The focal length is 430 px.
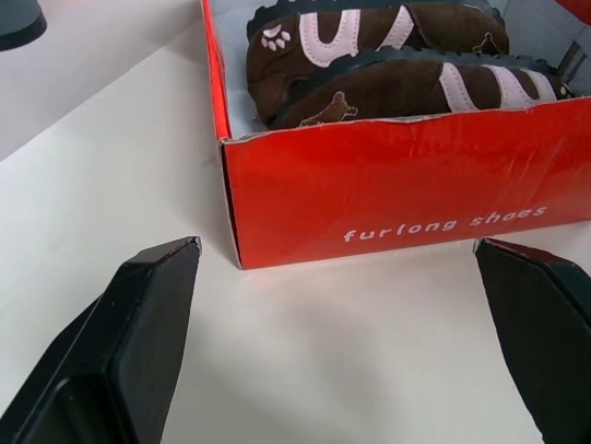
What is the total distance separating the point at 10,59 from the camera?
31.7 cm

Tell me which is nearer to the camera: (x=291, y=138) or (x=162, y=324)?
(x=162, y=324)

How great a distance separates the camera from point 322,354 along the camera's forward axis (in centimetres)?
15.8

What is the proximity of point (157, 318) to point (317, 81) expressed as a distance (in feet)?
0.515

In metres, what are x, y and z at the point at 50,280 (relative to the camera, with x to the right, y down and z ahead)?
(-0.104, 0.025, 0.182)

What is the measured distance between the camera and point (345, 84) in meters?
0.190

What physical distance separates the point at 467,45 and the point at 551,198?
0.094m

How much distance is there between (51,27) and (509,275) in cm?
38.6

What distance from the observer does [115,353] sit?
0.060 metres

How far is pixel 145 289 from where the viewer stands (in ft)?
0.233

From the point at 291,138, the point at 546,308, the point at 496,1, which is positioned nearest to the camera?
the point at 546,308

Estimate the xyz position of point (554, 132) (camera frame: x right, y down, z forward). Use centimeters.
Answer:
(9.8, -3.4, 16.0)

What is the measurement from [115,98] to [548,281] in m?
0.263

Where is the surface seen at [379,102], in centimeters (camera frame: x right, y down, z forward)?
(3.7, -5.3, 19.2)

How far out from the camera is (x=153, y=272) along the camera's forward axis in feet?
0.246

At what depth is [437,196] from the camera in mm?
175

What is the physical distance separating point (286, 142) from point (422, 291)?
0.276ft

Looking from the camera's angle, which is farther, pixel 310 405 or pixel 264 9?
pixel 264 9

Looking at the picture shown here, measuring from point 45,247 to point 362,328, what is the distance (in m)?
0.144

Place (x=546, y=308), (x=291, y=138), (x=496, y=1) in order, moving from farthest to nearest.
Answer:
(x=496, y=1) > (x=291, y=138) > (x=546, y=308)

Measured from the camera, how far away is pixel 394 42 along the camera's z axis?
0.223 meters

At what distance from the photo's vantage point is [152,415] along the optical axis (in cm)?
7.0

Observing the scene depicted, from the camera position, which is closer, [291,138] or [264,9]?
[291,138]
